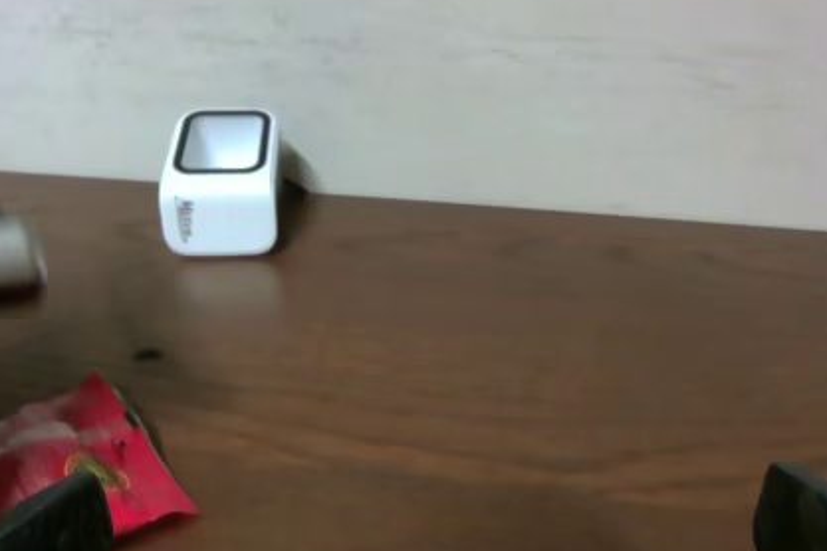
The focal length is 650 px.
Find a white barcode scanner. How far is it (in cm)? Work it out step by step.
Pixel: (219, 183)
Edges: (161, 182), (278, 182)
Size in the image = 278 - 161 = 117 px
True size ≈ 8.6 cm
Distance = focal length * true size / size in the image = 650 * 8.6 / 117 = 47.8 cm
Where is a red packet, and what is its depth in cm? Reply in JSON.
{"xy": [74, 433], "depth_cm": 30.2}
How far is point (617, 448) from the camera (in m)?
0.334
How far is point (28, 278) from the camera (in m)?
0.250
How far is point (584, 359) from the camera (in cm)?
40.0
